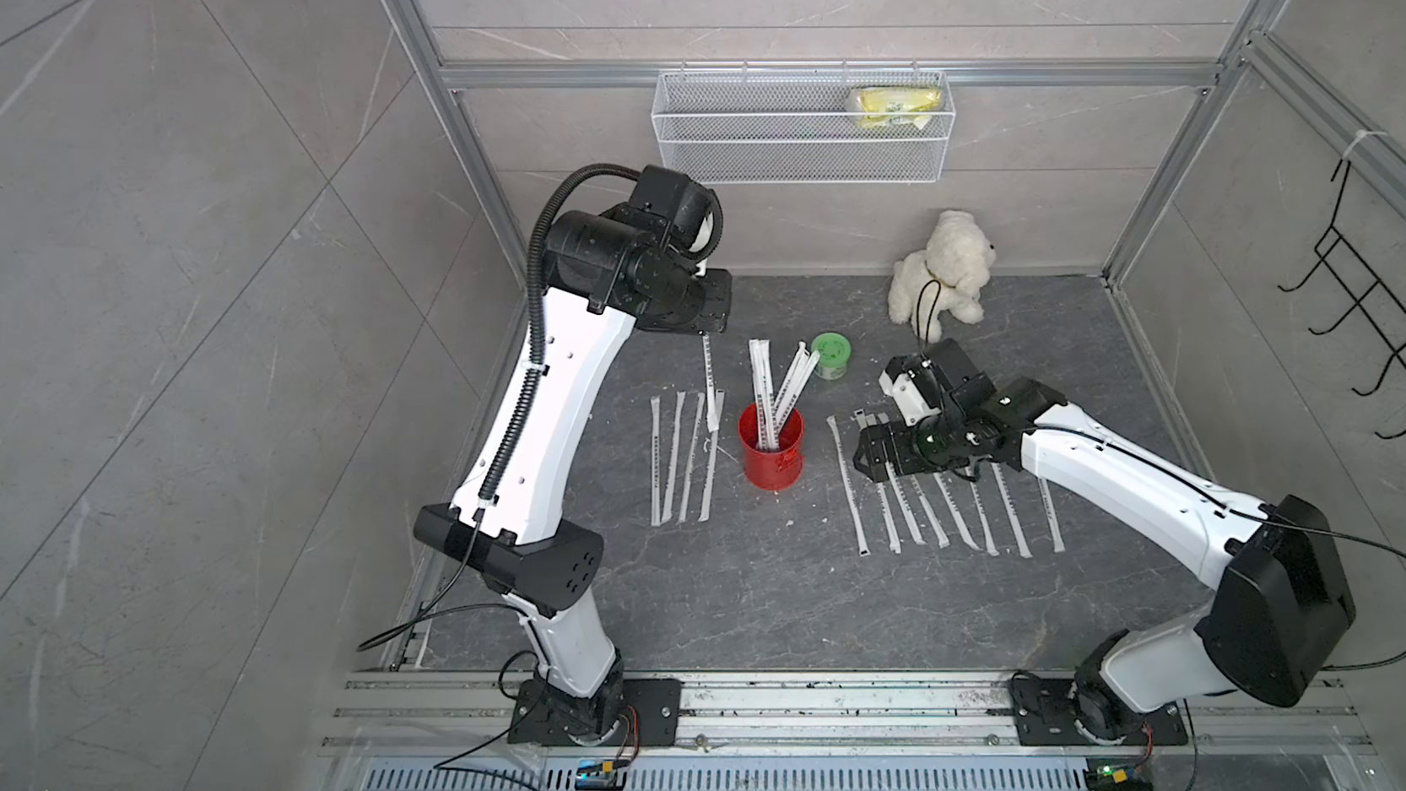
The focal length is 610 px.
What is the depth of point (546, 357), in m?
0.441
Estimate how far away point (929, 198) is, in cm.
113.7
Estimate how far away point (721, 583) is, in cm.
85.5
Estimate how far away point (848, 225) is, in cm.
118.1
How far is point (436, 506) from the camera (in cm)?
44.1
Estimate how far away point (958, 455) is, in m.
0.689
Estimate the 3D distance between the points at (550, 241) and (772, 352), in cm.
45.8
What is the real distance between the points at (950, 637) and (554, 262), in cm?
69.5
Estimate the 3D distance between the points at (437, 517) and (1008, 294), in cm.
104.3
